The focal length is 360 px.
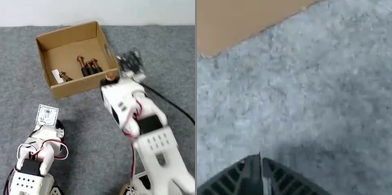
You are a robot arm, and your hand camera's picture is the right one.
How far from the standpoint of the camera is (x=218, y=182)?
4.43 inches

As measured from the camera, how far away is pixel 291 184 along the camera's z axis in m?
0.113

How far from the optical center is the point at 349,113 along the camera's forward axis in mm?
183

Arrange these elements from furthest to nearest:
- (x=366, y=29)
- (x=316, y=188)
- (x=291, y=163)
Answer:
(x=366, y=29) → (x=291, y=163) → (x=316, y=188)

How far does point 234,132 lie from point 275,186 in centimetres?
7.3

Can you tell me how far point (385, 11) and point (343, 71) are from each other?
0.048 m

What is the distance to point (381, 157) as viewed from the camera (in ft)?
0.567

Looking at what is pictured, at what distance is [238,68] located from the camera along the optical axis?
0.196 meters

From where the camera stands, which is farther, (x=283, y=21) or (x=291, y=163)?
(x=283, y=21)

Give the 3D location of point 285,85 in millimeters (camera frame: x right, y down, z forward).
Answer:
(-5, -6, 191)

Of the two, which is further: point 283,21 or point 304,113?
point 283,21

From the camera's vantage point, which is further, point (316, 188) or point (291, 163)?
point (291, 163)

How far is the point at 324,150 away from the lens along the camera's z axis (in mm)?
175

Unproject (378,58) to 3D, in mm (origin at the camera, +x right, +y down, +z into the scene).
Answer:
(46, -21, 198)

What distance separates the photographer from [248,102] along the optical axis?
0.612ft

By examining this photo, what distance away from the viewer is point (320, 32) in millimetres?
207

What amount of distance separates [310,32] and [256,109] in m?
0.057

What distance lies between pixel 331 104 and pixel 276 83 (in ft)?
0.102

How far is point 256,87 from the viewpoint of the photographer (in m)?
0.191

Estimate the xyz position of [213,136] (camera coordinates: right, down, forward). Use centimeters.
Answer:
(-4.1, 2.0, 17.9)

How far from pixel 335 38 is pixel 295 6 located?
2.9 cm

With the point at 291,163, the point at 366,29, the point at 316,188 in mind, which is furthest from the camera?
the point at 366,29

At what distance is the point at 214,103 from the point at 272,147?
39mm
